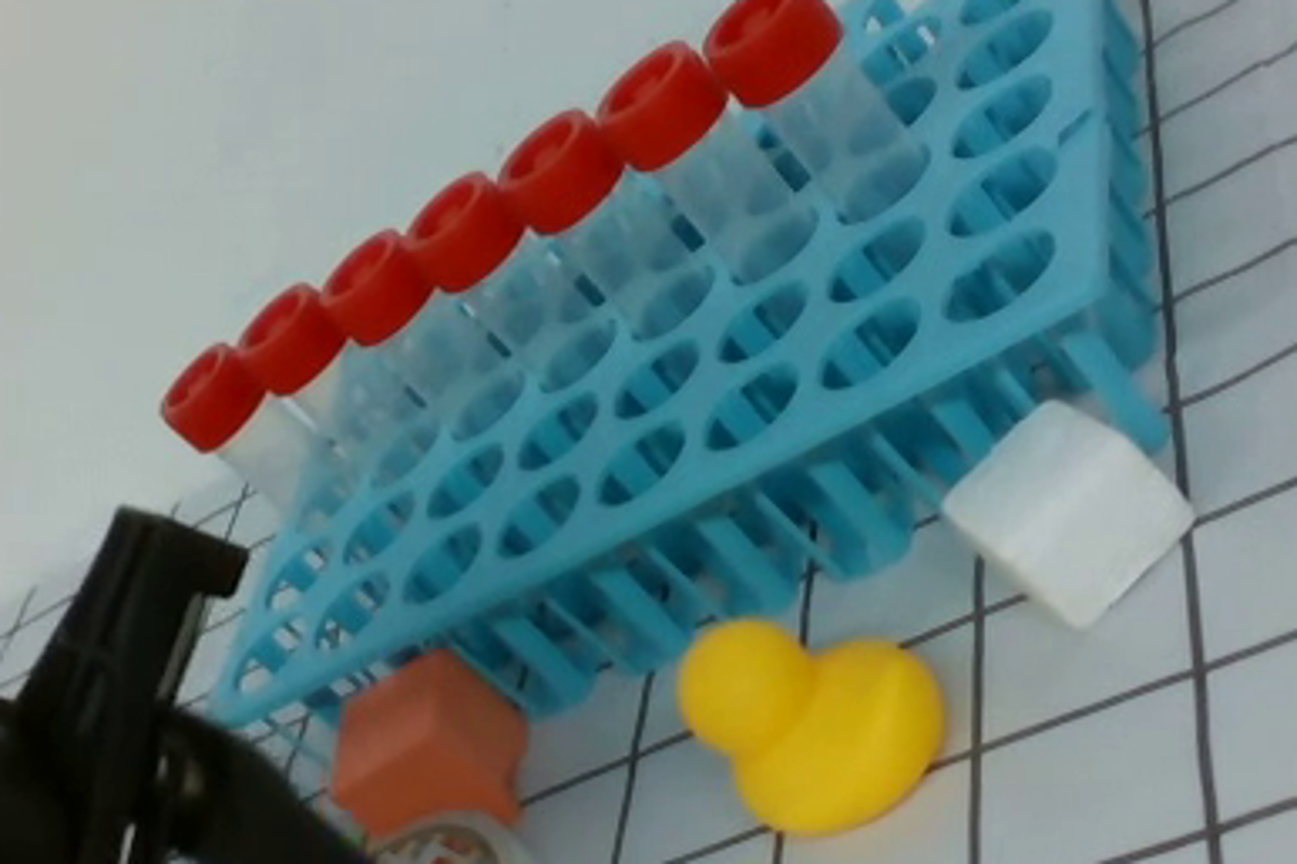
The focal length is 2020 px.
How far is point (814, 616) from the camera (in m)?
0.46
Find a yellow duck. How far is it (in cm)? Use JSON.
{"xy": [828, 737], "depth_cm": 39.4}
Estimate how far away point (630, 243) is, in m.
0.49
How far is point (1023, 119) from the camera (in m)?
0.46
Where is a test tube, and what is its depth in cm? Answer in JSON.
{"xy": [777, 52], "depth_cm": 43.8}
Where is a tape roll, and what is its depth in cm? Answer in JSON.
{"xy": [455, 848], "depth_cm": 45.8}
